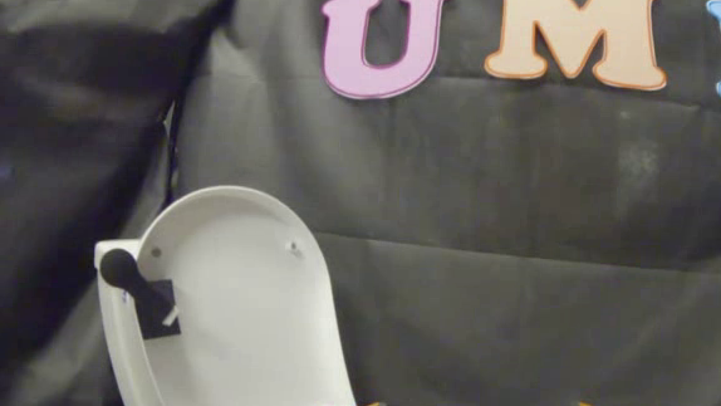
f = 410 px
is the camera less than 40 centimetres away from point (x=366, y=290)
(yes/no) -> No
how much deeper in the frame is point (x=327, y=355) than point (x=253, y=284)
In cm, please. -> 8.5
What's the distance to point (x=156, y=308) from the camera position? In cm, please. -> 43.7
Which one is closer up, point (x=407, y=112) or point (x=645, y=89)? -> point (x=645, y=89)
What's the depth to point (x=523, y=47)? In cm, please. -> 67.4
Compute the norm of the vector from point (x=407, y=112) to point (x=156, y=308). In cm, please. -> 58.3
